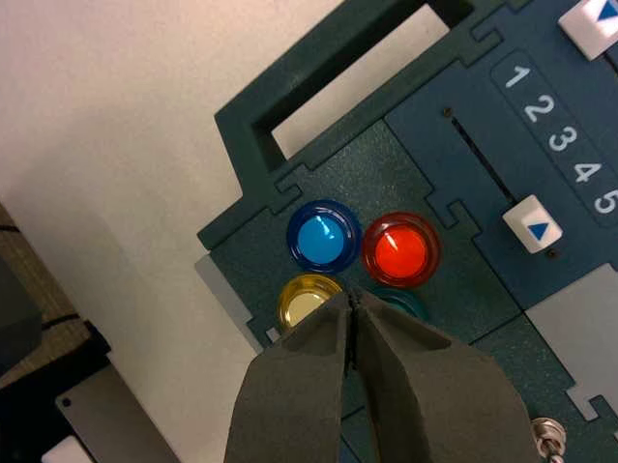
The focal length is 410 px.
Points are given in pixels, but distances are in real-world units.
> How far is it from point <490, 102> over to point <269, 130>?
3.9in
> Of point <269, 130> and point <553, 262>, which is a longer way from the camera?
Point <269, 130>
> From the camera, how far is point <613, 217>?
6.1in
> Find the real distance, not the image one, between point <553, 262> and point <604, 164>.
1.7in
